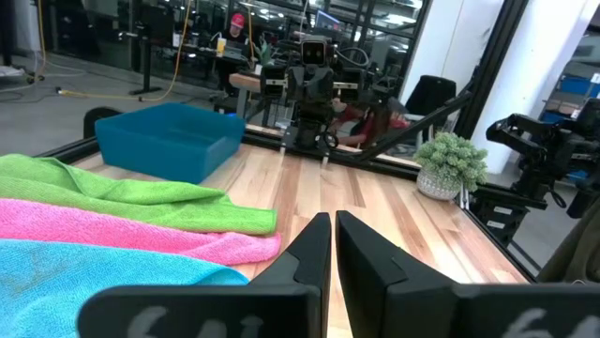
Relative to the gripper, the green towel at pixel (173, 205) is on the left.
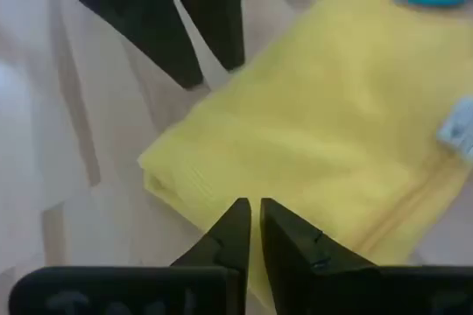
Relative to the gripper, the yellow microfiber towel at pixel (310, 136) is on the right.
